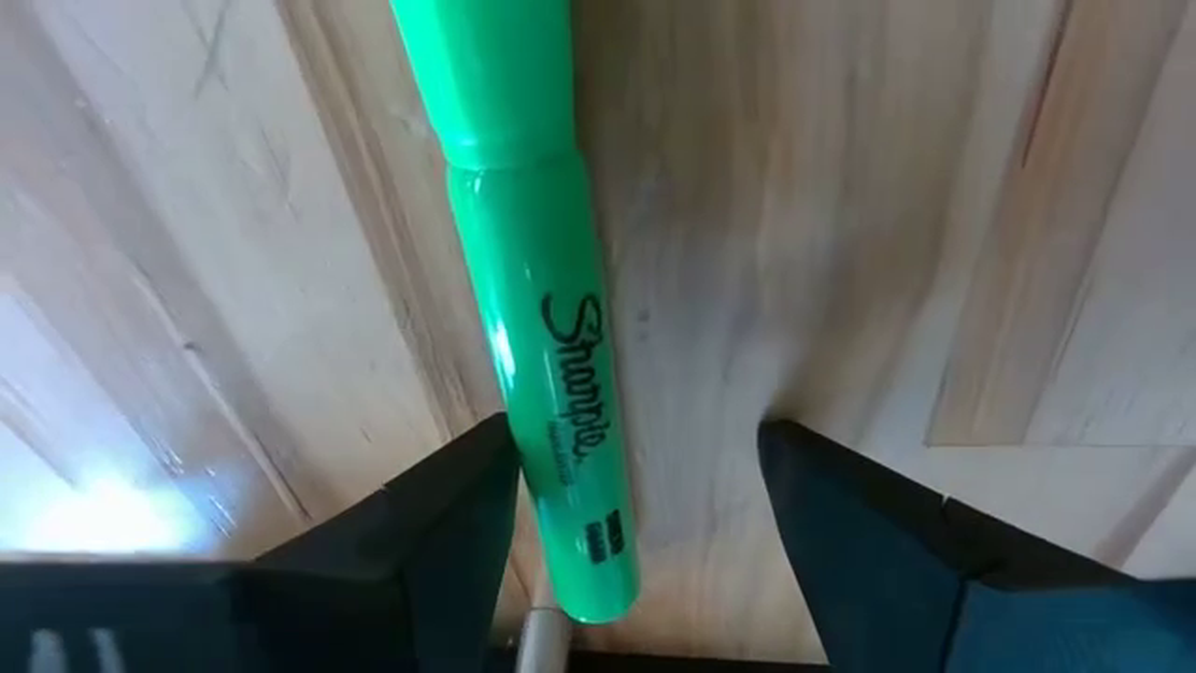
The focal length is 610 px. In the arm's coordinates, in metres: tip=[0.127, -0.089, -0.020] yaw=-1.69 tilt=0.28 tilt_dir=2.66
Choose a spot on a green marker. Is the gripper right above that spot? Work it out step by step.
Green marker: pixel (533, 320)
Spot straight below the gripper: (658, 447)
Gap right in the image: about -0.017 m
Gap up in the image: about 0.037 m
Image right, in the arm's axes = (cos(yaw), sin(yaw)) = (cos(-1.69), sin(-1.69)) = (-0.119, -0.993)
Image up, in the arm's axes = (-sin(yaw), cos(yaw)) = (0.993, -0.119)
Move = gap right * image right + gap up * image up = -0.017 * (-0.119, -0.993) + 0.037 * (0.993, -0.119) = (0.039, 0.012) m
New position = tip + move = (0.127, -0.089) + (0.039, 0.012) = (0.166, -0.077) m
Length of the move = sqrt(0.039^2 + 0.012^2) = 0.041 m
Lined up (within 0.02 m)? 0.041 >= 0.02, so no
